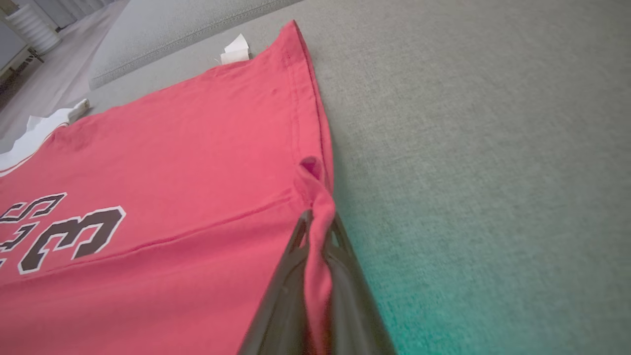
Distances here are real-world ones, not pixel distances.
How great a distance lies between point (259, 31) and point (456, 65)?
0.217 m

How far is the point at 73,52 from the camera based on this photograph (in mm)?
1945

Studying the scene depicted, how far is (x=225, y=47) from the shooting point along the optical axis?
0.270m

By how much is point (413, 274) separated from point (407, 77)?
5.32 inches

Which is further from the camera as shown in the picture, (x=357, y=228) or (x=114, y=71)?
(x=114, y=71)

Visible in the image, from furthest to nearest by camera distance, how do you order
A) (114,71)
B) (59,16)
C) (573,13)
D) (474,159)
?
(59,16), (114,71), (573,13), (474,159)

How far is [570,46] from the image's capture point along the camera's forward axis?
0.155 metres

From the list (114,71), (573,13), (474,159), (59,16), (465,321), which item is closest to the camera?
(465,321)

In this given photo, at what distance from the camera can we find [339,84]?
0.598 ft

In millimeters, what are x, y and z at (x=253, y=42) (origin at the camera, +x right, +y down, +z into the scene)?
(-68, -168, 261)

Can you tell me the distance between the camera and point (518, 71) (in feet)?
0.501

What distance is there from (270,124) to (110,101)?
10.08 inches

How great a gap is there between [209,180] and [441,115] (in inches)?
6.08

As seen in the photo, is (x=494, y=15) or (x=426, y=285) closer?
(x=426, y=285)

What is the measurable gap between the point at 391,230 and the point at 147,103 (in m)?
0.263

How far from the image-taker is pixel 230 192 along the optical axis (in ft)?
0.493

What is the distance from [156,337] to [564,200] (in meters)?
0.212

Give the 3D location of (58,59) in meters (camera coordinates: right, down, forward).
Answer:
(-2.248, -1.201, 1.979)

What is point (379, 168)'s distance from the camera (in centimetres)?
14.1

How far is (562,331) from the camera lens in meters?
0.094

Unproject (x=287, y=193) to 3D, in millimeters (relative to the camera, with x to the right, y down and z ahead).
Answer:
(-16, -2, 134)

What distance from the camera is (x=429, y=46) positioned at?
0.183 m

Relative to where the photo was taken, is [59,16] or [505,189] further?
[59,16]
